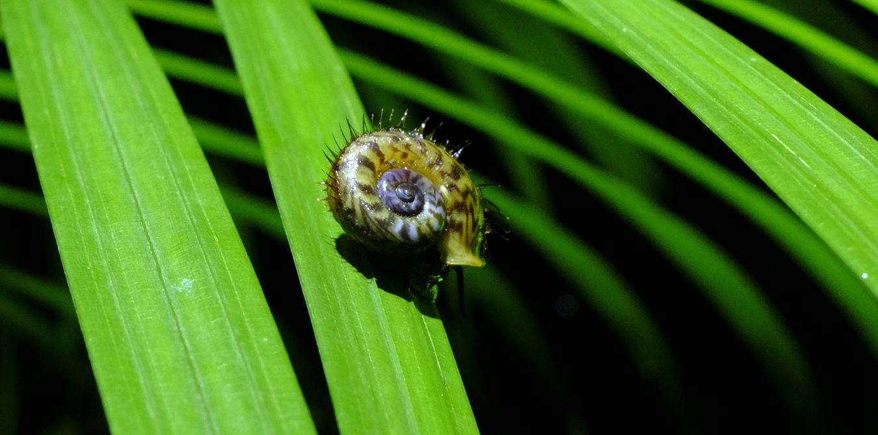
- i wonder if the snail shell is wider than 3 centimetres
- no
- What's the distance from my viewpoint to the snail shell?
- 8 centimetres
